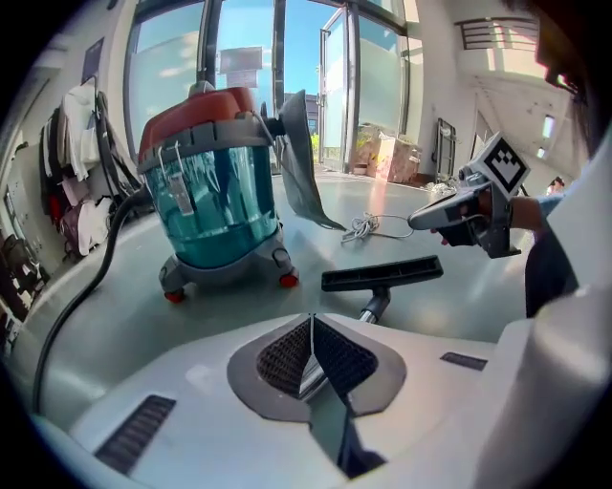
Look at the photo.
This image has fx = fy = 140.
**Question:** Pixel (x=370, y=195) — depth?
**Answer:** Roughly 103.3 centimeters.

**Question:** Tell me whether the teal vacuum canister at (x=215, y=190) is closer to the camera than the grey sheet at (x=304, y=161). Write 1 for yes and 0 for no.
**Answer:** 1

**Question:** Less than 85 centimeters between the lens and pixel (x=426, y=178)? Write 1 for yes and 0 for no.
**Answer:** 0

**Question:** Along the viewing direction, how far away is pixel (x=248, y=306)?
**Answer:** Roughly 30.7 centimeters.

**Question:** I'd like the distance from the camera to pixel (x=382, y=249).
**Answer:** Roughly 48.4 centimeters.

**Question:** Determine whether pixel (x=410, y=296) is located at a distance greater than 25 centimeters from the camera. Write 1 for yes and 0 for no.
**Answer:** 1

